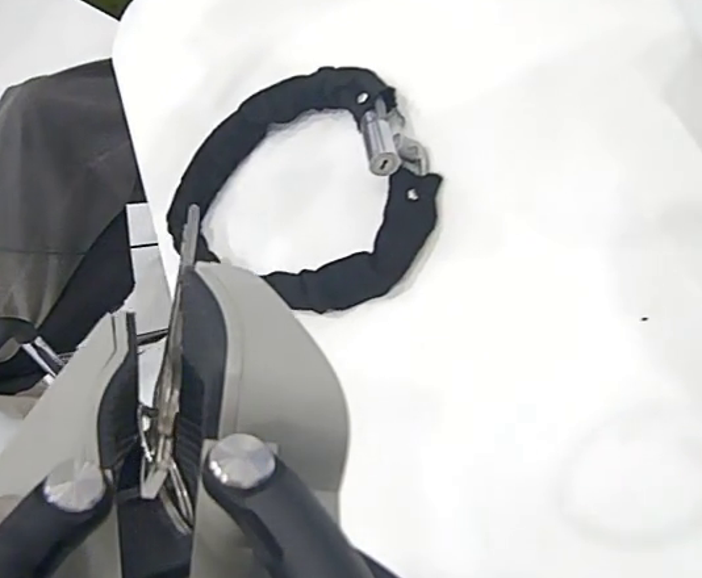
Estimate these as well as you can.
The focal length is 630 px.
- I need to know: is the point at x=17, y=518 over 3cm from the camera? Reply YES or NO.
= YES
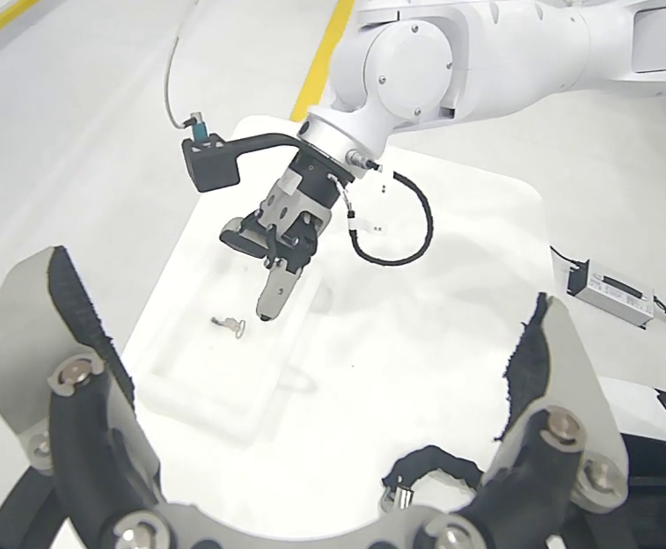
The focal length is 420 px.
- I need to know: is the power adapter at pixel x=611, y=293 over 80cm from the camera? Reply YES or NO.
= YES
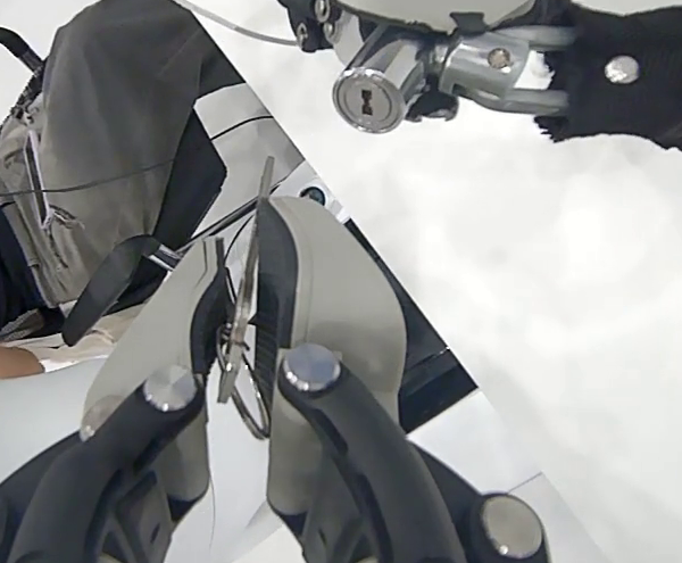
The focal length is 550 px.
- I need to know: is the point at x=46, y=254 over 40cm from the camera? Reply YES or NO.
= YES
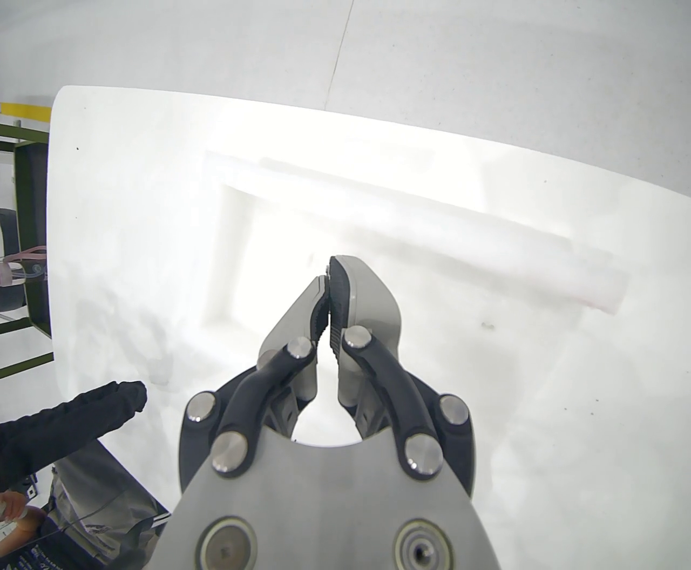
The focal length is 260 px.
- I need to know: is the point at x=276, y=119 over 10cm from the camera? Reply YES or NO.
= YES
